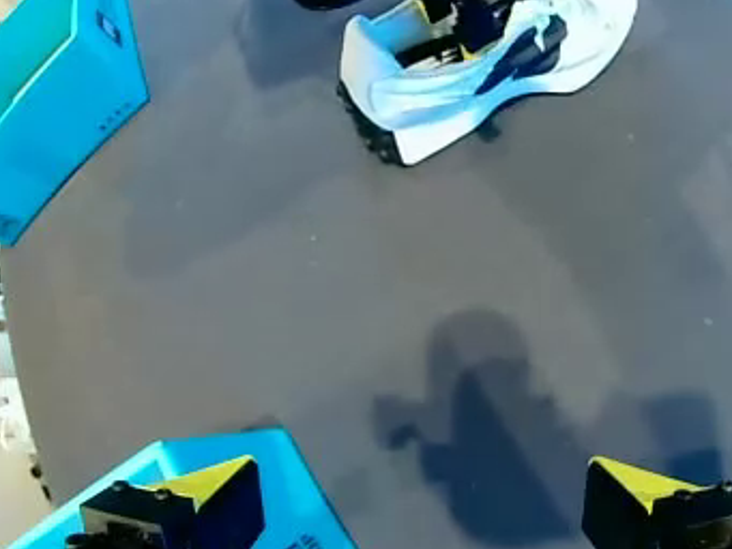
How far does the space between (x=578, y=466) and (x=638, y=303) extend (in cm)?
12.6

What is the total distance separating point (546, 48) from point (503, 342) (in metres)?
0.227

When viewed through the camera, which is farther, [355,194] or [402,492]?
[355,194]

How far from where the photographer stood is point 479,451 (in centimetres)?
29.1

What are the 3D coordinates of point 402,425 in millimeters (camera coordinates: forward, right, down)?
(311, 24, 108)

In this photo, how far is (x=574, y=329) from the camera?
0.294m

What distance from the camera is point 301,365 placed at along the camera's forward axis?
34.2 cm

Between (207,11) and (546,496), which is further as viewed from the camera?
(207,11)

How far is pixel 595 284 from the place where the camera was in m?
0.297

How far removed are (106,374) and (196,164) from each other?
0.229 meters

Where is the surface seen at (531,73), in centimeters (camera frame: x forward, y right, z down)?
(31.9, 12.6, -16.2)

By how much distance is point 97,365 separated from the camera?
40.5 centimetres

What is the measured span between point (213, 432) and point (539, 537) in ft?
0.882

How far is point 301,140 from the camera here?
0.396 m

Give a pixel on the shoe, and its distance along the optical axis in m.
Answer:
(593, 22), 0.298 m

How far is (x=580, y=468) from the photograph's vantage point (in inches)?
10.57

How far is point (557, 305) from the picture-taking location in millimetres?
302

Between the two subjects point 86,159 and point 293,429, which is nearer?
point 293,429
